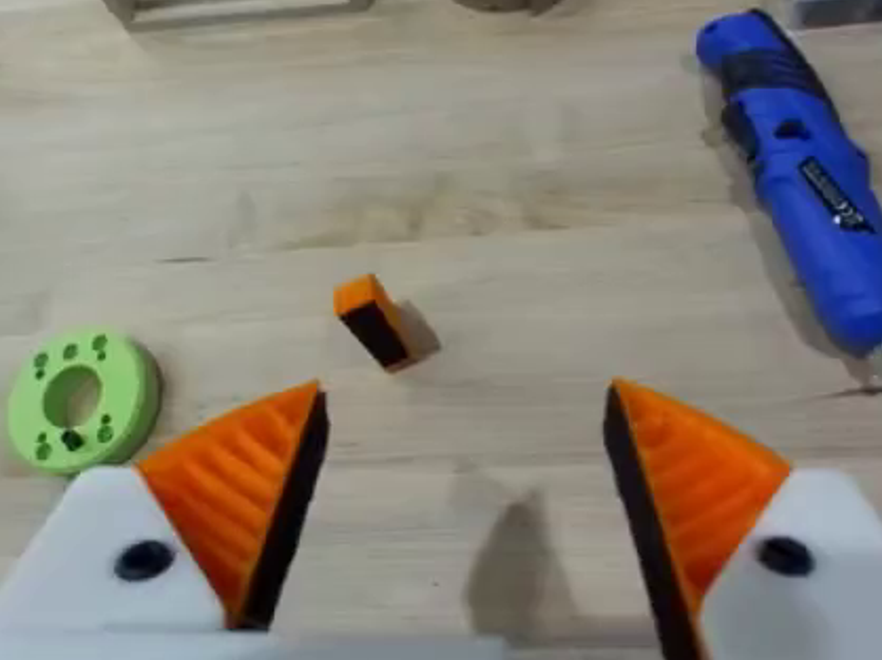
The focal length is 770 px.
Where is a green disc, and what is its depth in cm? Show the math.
Location: (89, 363)
Edges: (9, 401), (159, 401)
Size in the image = 159 - 9 = 150 px
True size: about 9.1 cm
Depth = focal length * true size / size in the image = 770 * 9.1 / 150 = 46.7 cm
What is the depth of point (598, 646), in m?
0.365
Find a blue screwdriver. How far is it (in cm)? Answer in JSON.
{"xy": [779, 117], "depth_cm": 39.8}
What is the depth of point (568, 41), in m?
0.485
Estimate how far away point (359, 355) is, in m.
0.440
